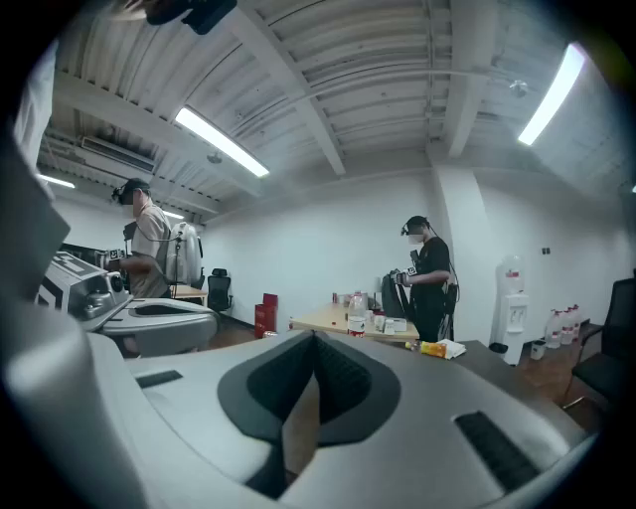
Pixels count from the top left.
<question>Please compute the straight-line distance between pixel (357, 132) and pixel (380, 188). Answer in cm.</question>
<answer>~82.2cm</answer>
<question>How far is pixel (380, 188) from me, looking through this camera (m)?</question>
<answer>~1.946m</answer>
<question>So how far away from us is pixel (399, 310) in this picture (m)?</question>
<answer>~1.072m</answer>
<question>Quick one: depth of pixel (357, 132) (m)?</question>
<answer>~1.607m</answer>
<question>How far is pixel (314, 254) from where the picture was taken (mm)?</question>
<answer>~2254mm</answer>
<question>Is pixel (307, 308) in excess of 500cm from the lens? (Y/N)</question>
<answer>N</answer>
